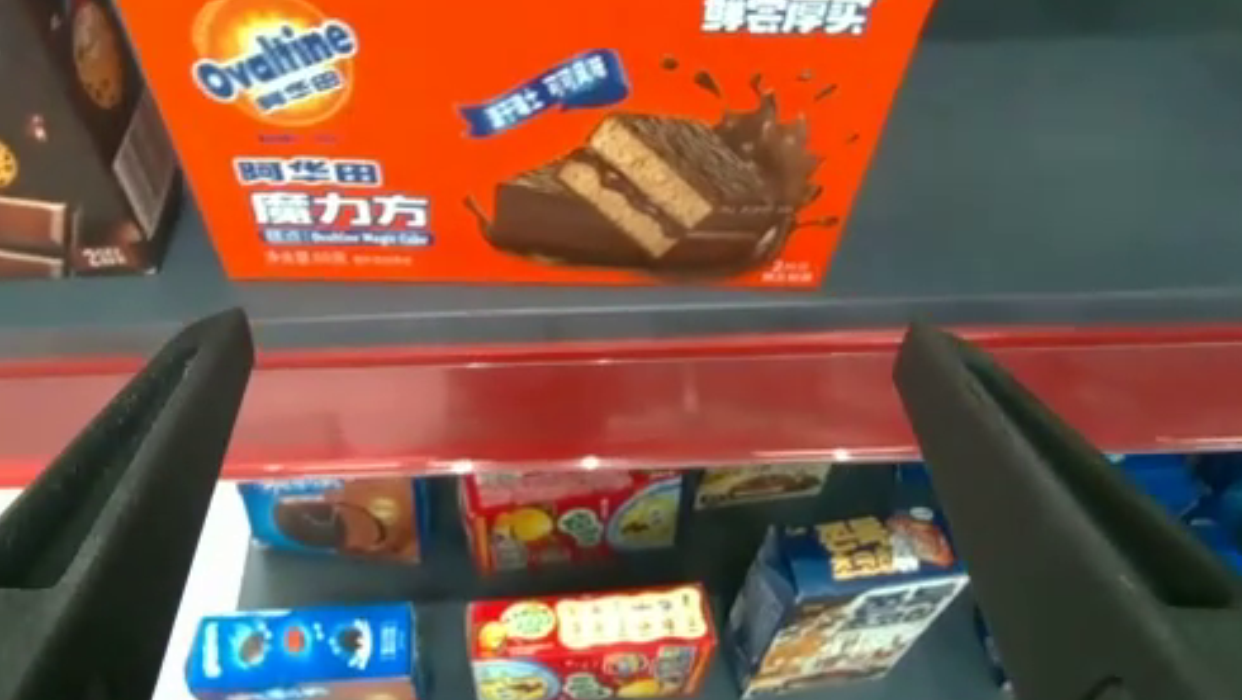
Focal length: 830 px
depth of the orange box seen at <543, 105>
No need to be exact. I'd estimate 19 cm.
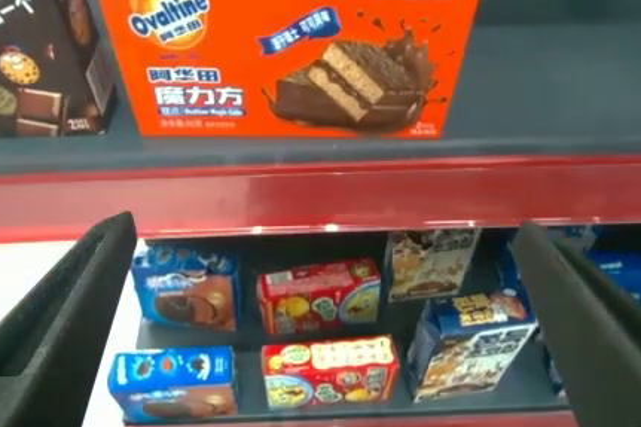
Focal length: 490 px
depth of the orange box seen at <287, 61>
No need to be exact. I'd estimate 24 cm.
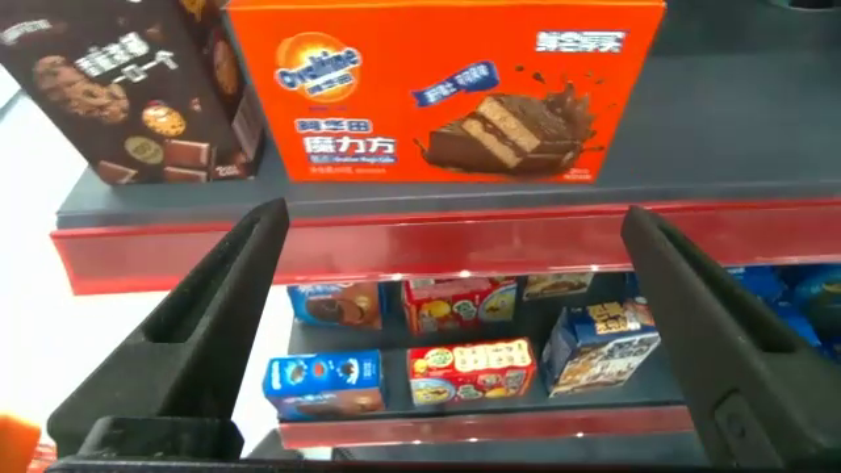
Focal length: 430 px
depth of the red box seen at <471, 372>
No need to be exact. I'd estimate 48 cm.
